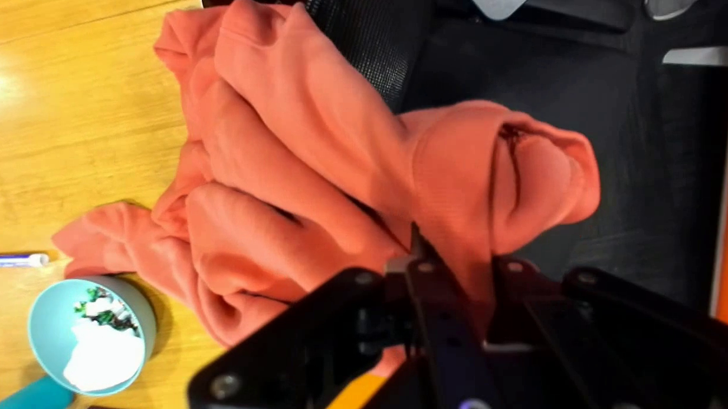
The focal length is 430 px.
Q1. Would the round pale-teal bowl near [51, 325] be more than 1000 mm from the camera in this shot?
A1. nope

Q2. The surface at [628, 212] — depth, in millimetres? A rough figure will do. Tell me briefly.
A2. 1326 mm from the camera.

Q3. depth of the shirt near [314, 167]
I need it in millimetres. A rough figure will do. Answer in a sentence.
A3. The camera is 180 mm from the shirt near [314, 167].

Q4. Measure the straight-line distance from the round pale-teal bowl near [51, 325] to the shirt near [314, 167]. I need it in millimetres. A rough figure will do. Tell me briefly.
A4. Looks like 663 mm.

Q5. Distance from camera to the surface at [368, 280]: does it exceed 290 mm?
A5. nope

